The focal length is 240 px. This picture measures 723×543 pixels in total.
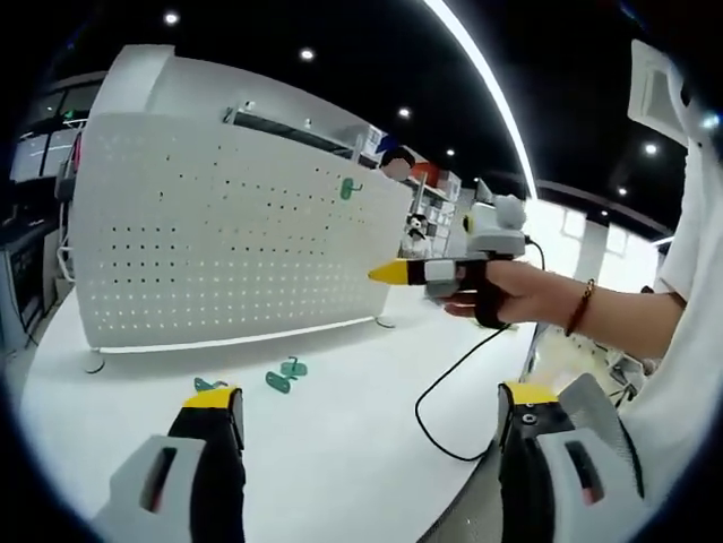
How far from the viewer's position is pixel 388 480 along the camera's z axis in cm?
19.5

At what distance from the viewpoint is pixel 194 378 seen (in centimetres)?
26.7

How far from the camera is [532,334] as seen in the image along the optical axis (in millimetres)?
791

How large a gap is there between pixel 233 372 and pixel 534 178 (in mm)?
5179

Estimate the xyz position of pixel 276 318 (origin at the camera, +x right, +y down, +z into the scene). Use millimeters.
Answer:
(-167, 92, 445)

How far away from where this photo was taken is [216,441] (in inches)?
2.16

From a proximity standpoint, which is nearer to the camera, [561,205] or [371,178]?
[371,178]

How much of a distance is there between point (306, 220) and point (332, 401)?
310 millimetres

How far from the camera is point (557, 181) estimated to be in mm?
3407

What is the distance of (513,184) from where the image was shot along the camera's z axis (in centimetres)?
450.6

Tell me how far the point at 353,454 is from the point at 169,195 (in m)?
0.423

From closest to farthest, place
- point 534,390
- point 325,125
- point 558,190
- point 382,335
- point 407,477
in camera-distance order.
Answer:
point 534,390
point 407,477
point 382,335
point 325,125
point 558,190

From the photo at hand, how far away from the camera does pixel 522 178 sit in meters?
4.079

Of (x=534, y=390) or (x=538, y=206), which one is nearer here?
(x=534, y=390)

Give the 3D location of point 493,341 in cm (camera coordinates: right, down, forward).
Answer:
(42.7, 22.3, 66.6)

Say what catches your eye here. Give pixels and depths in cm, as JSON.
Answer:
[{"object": "pegboard", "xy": [225, 249], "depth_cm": 33.7}, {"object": "table", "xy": [338, 453], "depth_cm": 22.7}]

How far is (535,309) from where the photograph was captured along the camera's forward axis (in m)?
0.200

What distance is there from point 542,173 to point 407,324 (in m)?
4.888
